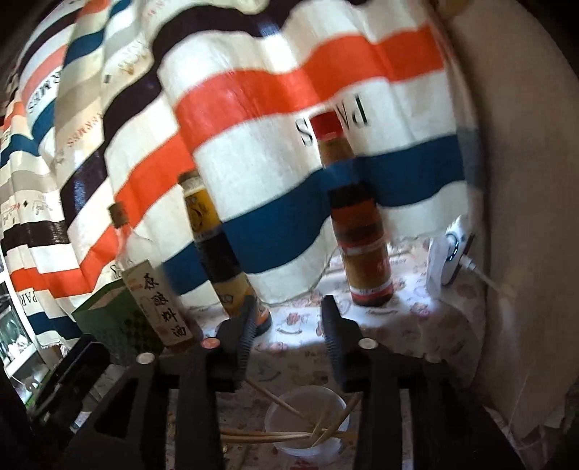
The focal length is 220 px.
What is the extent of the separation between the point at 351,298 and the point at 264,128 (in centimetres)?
25.2

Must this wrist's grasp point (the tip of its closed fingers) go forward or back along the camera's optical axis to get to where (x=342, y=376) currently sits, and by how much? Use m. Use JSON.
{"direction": "back", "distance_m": 0.063}

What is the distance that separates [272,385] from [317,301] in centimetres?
15.1

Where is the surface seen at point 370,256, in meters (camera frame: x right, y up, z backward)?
(0.097, -0.015, -0.255)

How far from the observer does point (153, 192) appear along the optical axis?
263mm

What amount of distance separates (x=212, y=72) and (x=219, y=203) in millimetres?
138

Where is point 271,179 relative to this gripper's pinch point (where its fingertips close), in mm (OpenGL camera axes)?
(-18, 97, -73)

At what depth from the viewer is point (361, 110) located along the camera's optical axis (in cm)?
18.9

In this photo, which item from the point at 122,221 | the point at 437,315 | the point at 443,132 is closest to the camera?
the point at 443,132

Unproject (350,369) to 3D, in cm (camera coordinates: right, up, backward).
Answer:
(2.2, -4.5, -6.8)

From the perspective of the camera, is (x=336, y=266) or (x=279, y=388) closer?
(x=279, y=388)

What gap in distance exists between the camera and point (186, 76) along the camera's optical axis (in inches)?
6.28

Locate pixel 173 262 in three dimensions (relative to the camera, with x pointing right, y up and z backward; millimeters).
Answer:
(-175, -28, -303)

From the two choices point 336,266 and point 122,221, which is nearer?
point 122,221

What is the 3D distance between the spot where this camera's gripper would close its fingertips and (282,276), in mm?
99

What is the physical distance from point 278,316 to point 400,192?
0.802ft

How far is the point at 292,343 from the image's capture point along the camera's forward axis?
26.9 centimetres

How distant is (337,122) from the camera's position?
0.224 metres

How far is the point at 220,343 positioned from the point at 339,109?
251mm

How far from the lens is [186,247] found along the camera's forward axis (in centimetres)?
29.6

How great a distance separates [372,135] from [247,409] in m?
0.457

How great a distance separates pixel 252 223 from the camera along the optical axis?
0.210 meters

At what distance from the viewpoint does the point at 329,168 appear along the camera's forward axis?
247mm

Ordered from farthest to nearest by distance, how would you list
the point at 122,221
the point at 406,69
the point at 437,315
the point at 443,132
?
the point at 122,221, the point at 437,315, the point at 443,132, the point at 406,69

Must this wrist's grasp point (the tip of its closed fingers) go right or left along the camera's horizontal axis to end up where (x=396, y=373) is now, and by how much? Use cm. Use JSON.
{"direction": "right", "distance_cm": 3.6}

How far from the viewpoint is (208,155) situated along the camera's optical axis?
0.629ft
